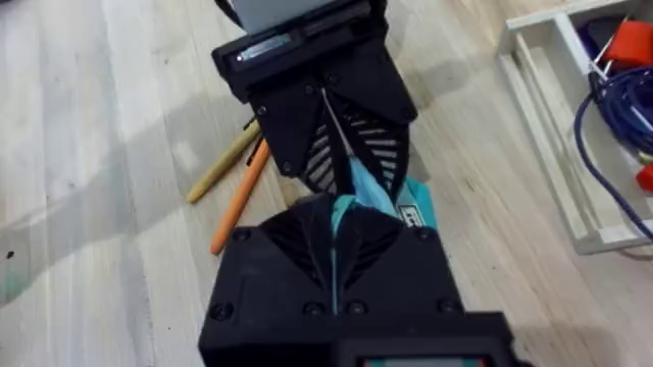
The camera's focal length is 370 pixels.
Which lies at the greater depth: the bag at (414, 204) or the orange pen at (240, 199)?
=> the orange pen
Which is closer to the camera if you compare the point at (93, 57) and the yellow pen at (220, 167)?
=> the yellow pen at (220, 167)
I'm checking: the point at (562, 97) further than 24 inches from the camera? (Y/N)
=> N
